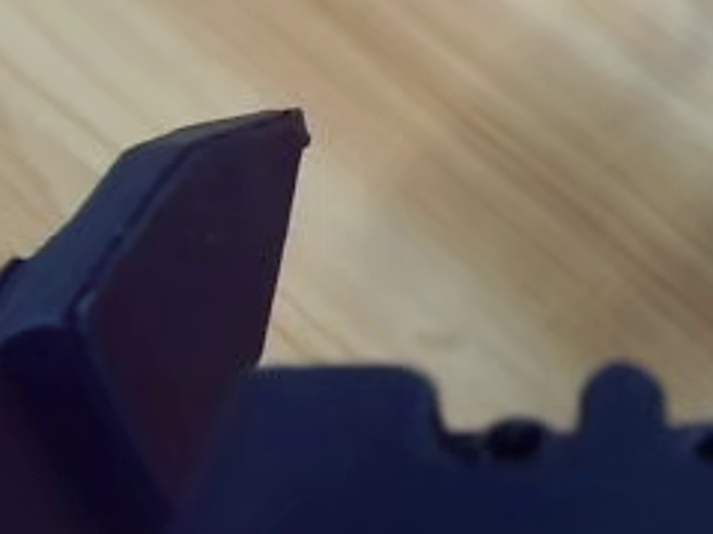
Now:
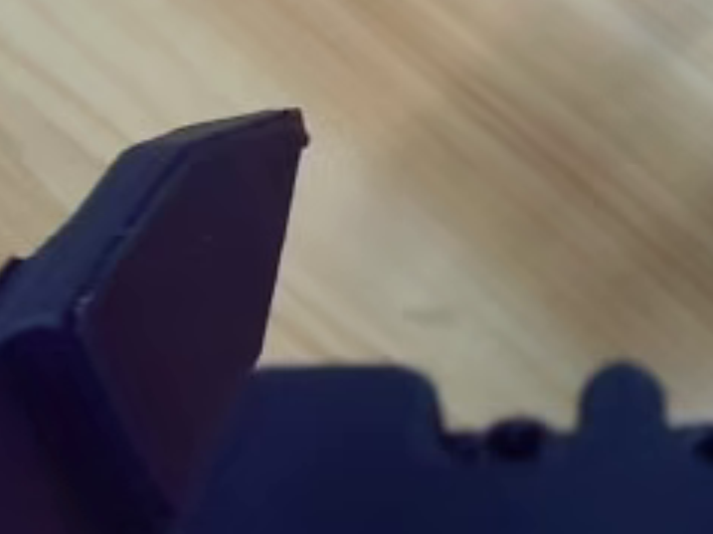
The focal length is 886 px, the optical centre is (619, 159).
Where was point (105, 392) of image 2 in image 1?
on the gripper
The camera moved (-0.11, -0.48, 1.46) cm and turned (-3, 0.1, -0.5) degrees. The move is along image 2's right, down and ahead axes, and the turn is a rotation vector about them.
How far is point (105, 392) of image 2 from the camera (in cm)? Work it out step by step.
Match in image 1: it moves with the camera, so can't triangulate
Estimated depth ~ 7.4 cm
